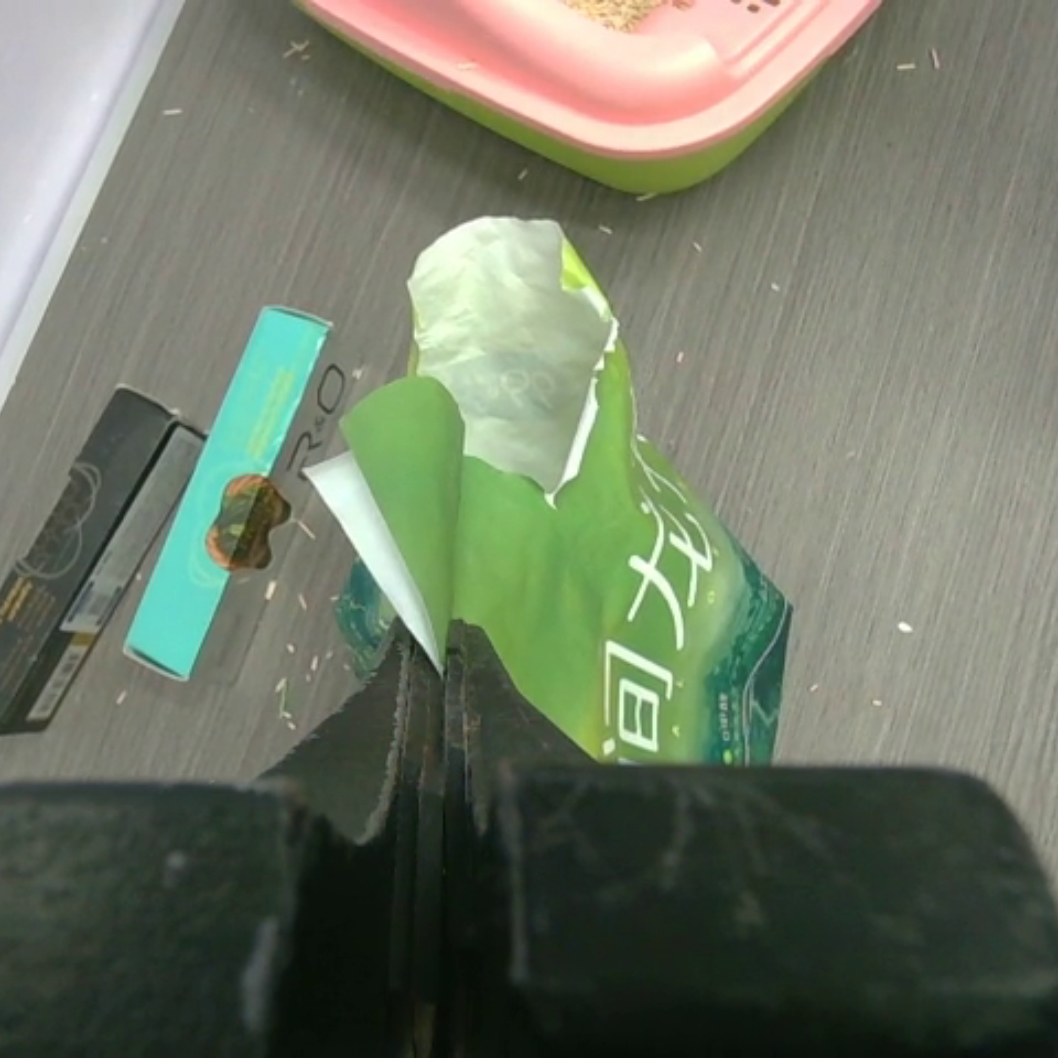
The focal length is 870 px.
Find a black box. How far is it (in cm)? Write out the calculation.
Location: (54, 605)
Edge pixels: (31, 547), (117, 597)
Span in pixels = √((117 - 31)² + (597 - 547)²) = 99 px
True span ≈ 5.0 cm
Depth = focal length × true span / span in pixels = 870 × 5.0 / 99 = 43.9 cm
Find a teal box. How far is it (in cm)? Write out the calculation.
Location: (230, 508)
Edge pixels: (166, 675), (313, 318)
Span in pixels = √((313 - 166)² + (675 - 318)²) = 386 px
True span ≈ 18.7 cm
Depth = focal length × true span / span in pixels = 870 × 18.7 / 386 = 42.1 cm
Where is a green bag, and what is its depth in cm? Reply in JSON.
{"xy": [499, 497], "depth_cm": 18.3}
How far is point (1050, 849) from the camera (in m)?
0.347
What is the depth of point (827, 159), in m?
0.428
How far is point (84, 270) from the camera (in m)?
0.532
